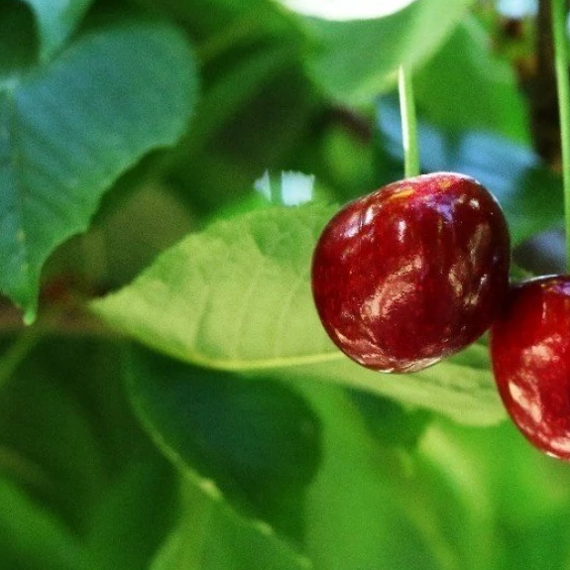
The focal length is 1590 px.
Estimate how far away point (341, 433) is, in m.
0.28
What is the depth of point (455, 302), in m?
0.18
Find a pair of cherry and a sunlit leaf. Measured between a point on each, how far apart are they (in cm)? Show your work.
Pair of cherry: pixel (539, 324), depth ≈ 18.4 cm
Sunlit leaf: pixel (274, 315), depth ≈ 21.3 cm
Offset across the image ≈ 3.5 cm
Depth offset = 21.3 - 18.4 = 2.9 cm
Distance = √(offset across the image² + depth offset²) = √(3.5² + 2.9²) = 4.5 cm
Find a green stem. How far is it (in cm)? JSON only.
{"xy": [565, 114], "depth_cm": 20.2}
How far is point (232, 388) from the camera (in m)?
0.24
